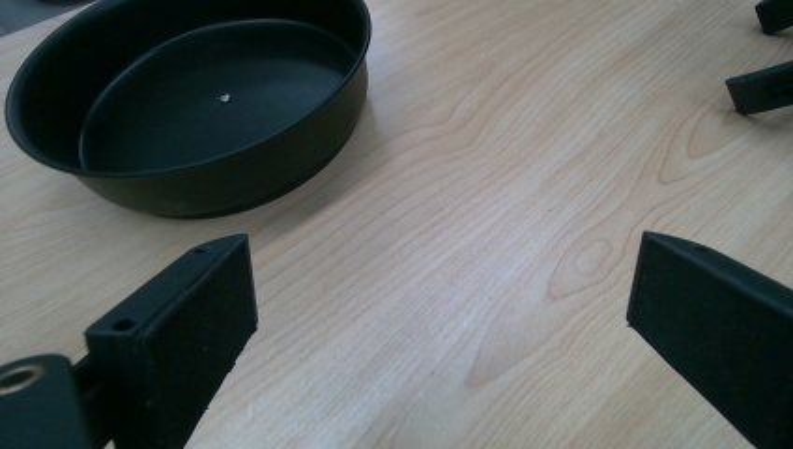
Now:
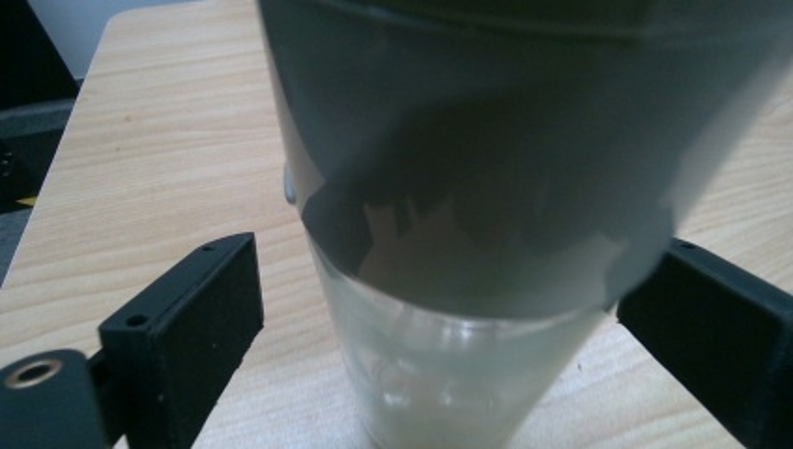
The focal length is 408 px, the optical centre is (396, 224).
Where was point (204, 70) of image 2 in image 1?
out of view
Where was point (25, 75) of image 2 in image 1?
out of view
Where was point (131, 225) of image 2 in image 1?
out of view
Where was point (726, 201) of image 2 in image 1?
[390, 261]
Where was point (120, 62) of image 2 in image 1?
out of view
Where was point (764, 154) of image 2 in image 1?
[436, 178]
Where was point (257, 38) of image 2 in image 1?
out of view
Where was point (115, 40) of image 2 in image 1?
out of view
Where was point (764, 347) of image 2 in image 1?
on the gripper
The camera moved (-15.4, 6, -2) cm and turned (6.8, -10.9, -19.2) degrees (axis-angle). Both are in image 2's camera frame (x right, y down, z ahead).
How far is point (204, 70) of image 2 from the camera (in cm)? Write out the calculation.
Match in image 1: out of view, so can't triangulate
Estimated depth ≈ 32.0 cm
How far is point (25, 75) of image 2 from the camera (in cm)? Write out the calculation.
Match in image 1: out of view, so can't triangulate
Estimated depth ≈ 136.8 cm
